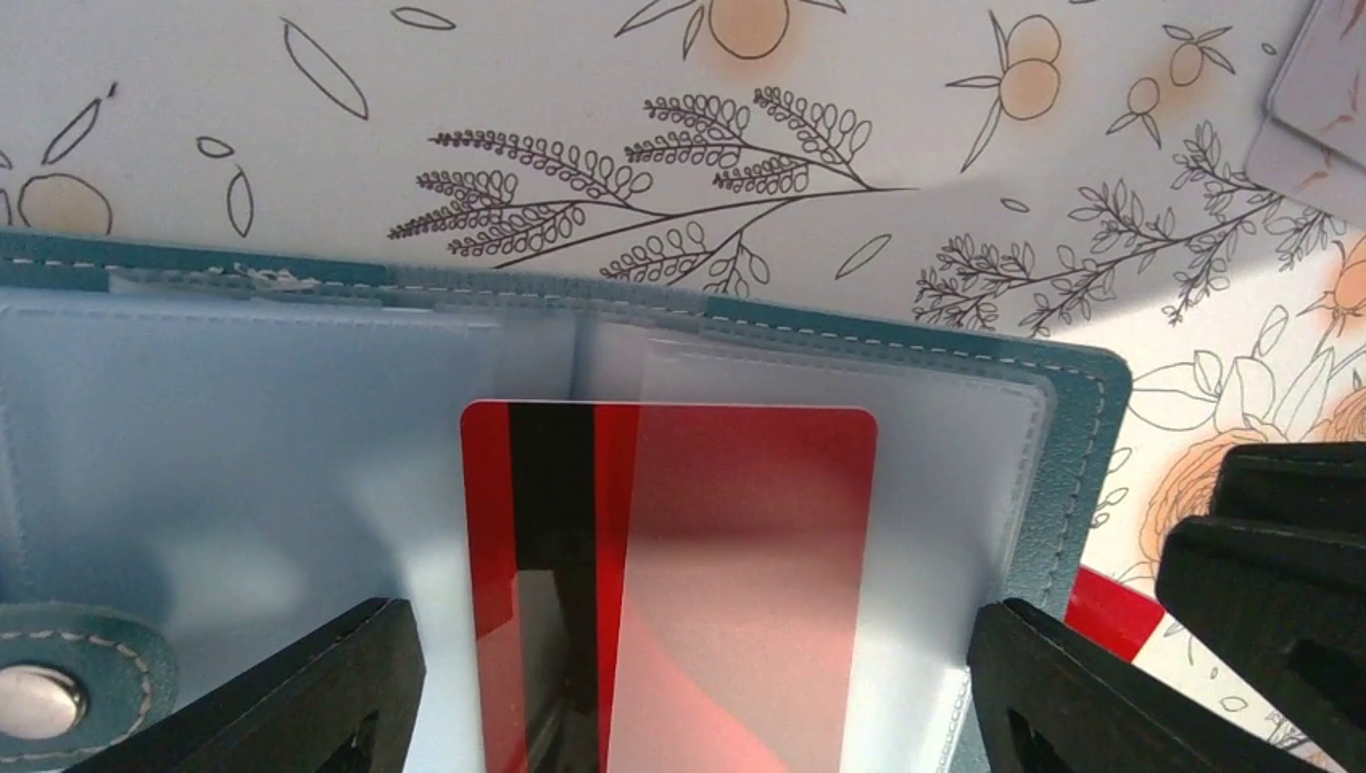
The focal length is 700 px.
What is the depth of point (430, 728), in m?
0.101
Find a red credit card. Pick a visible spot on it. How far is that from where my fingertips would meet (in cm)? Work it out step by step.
Where the fingertips would meet: at (699, 636), depth ≈ 9.5 cm
Red credit card: at (670, 516), depth ≈ 9.5 cm
Forward = object depth - fingertip depth = 9.5 - 9.5 = 0.0 cm
Right of the fingertips ≈ -0.4 cm
Down from the fingertips ≈ -1.7 cm
Total distance = sqrt(forward^2 + right^2 + down^2) = sqrt(0.0^2 + (-0.4)^2 + (-1.7)^2) = 1.7 cm
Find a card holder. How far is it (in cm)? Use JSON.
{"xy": [239, 390], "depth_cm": 8.3}
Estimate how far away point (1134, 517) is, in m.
0.144
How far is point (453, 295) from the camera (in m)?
0.094
